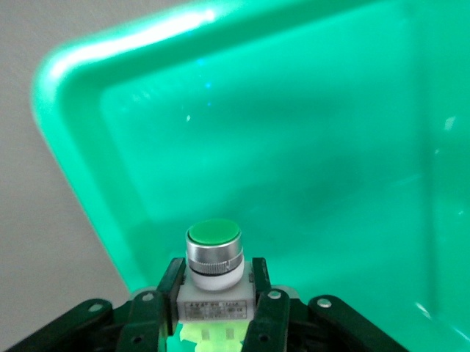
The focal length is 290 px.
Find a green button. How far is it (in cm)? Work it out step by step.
Position in the image: (216, 231)
Edges: (191, 238), (237, 226)
Span in pixels = √((237 - 191)² + (238 - 226)²) = 48 px
True span ≈ 2.4 cm
Depth = focal length × true span / span in pixels = 290 × 2.4 / 48 = 14.5 cm
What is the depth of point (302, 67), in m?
0.179
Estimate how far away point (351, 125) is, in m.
0.195
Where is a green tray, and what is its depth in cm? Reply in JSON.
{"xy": [307, 122], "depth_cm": 19.2}
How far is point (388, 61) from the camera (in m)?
0.181
